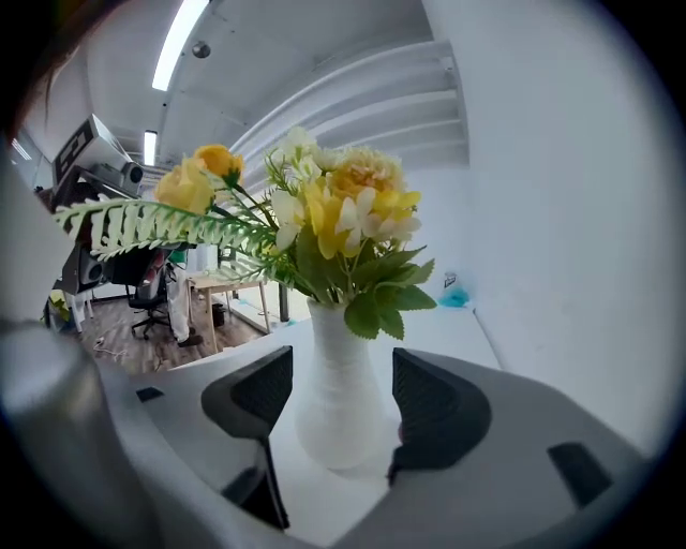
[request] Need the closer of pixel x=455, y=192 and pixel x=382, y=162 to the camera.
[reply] pixel x=382, y=162
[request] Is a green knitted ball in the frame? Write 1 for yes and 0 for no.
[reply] 0
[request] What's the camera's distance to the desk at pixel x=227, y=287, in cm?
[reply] 121.9 cm
